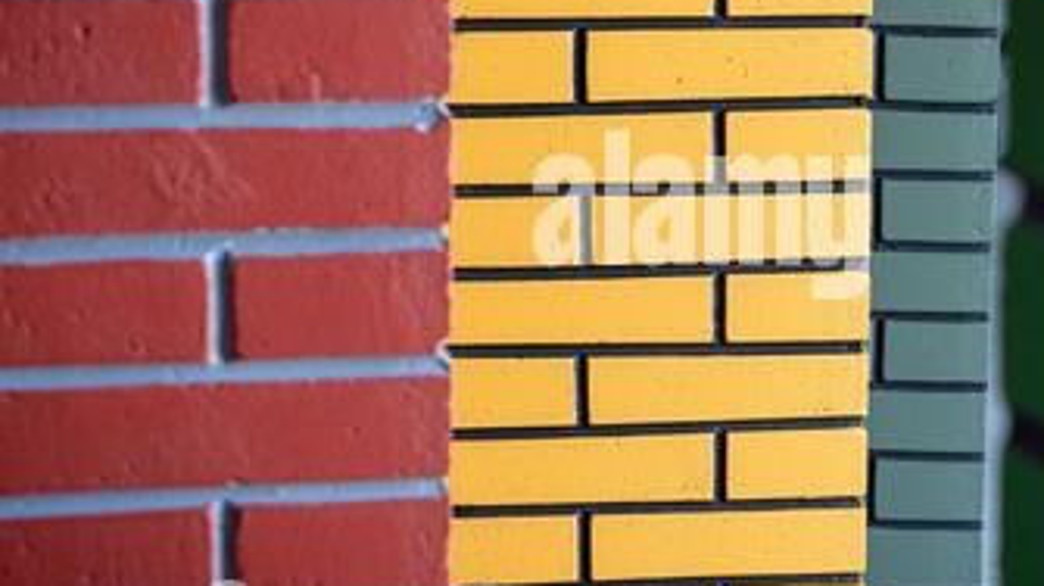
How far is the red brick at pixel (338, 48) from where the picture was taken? Around 142.4 cm.
